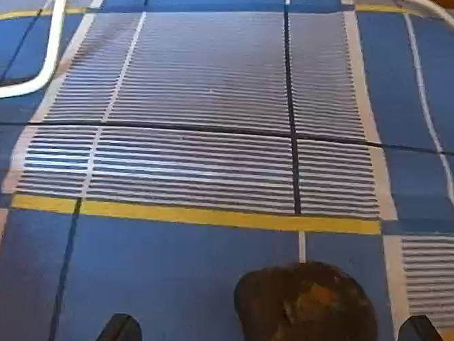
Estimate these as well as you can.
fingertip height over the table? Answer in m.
0.019 m

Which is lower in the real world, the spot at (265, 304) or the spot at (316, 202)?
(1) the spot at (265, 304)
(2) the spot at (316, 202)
2

